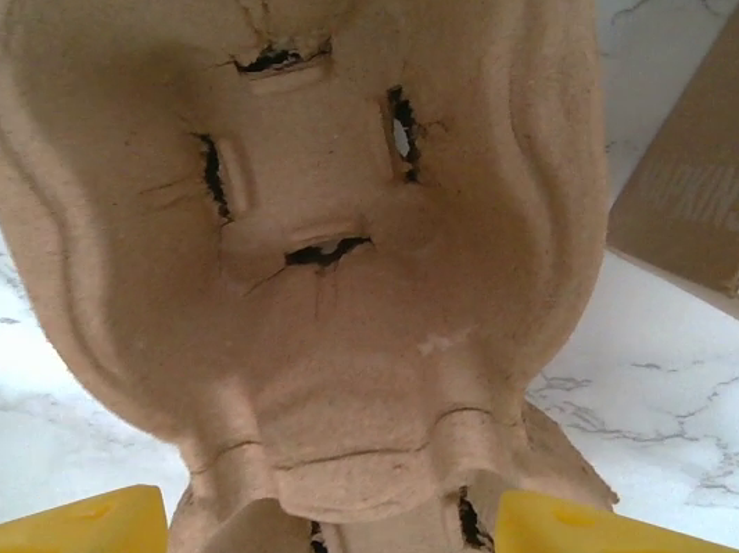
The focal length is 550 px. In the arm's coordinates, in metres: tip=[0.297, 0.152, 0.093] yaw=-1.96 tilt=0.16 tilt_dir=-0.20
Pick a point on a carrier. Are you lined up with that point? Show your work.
Carrier: at (302, 244)
Going straight down, the gripper lands at: (334, 470)
Gap right in the image ≈ -0.009 m
Gap up in the image ≈ 0.038 m
Image right, in the arm's axes = (cos(yaw), sin(yaw)) = (cos(-1.96), sin(-1.96)) = (-0.379, -0.925)
Image up, in the arm's axes = (-sin(yaw), cos(yaw)) = (0.925, -0.379)
Move = gap right × image right + gap up × image up = -0.009 × (-0.379, -0.925) + 0.038 × (0.925, -0.379) = (0.039, -0.006) m
New position = tip + move = (0.297, 0.152) + (0.039, -0.006) = (0.336, 0.146) m
Distance to move = √(0.039² + (-0.006)²) = 0.039 m
Lined up (within 0.02 m)? 0.039 ≥ 0.02, so no
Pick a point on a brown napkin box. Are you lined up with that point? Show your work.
Brown napkin box: at (703, 175)
Going straight down, the gripper lands at: (334, 470)
Gap right in the image ≈ 0.083 m
Gap up in the image ≈ 0.055 m
Image right, in the arm's axes = (cos(yaw), sin(yaw)) = (cos(-1.96), sin(-1.96)) = (-0.379, -0.925)
Image up, in the arm's axes = (-sin(yaw), cos(yaw)) = (0.925, -0.379)
Move = gap right × image right + gap up × image up = 0.083 × (-0.379, -0.925) + 0.055 × (0.925, -0.379) = (0.019, -0.098) m
New position = tip + move = (0.297, 0.152) + (0.019, -0.098) = (0.316, 0.054) m
Distance to move = √(0.019² + (-0.098)²) = 0.100 m
Lined up (within 0.02 m)? 0.100 ≥ 0.02, so no
